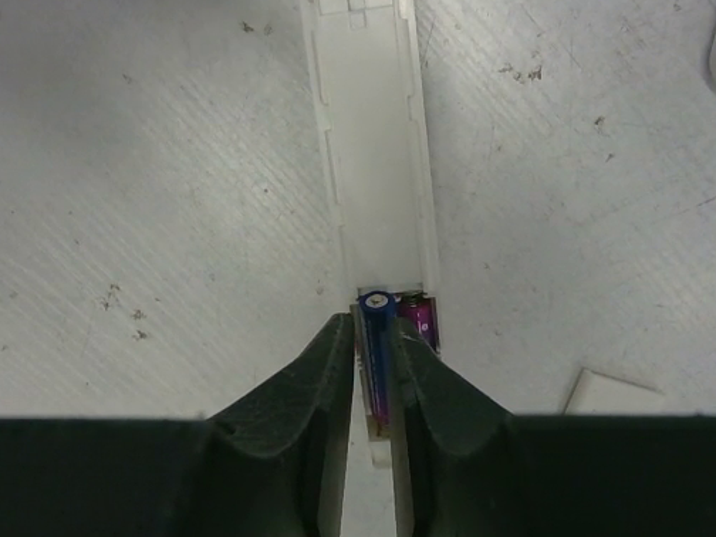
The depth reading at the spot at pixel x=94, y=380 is 20.3 centimetres.
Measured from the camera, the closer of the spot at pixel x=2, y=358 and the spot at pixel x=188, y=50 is the spot at pixel x=188, y=50.
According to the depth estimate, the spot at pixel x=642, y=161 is 16.3 centimetres from the camera.
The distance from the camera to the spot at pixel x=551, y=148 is 16.4 centimetres.
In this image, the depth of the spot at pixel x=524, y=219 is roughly 17.1 centimetres.
